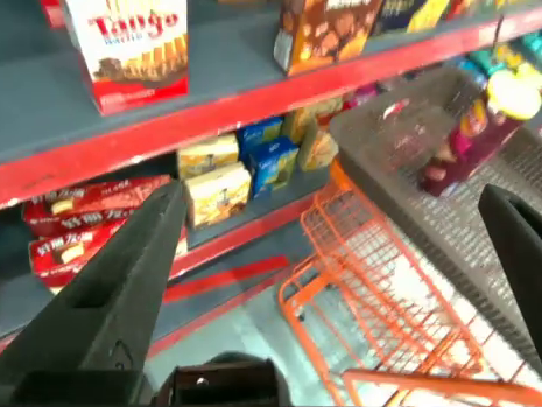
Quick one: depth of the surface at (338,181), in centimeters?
About 64.0 cm
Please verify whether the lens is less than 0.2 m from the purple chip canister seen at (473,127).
No
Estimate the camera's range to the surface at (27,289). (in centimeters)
About 67.5 cm
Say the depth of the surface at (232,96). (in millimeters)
About 455 mm
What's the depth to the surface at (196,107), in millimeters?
About 436 mm
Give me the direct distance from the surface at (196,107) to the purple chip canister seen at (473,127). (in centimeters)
About 35.3 cm
